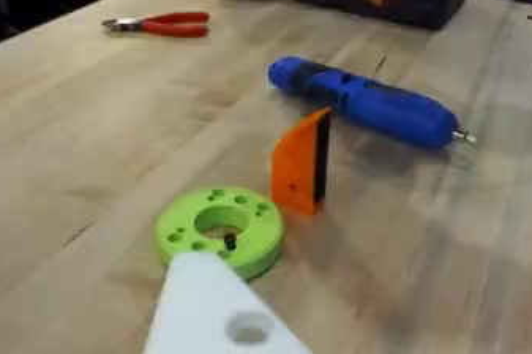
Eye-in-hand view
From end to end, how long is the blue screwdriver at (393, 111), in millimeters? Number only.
219
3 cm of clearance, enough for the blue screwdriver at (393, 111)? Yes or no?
No
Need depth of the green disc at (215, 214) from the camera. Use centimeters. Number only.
42
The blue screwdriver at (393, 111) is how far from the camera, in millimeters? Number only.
525
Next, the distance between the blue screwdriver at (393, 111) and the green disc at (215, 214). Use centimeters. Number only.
20
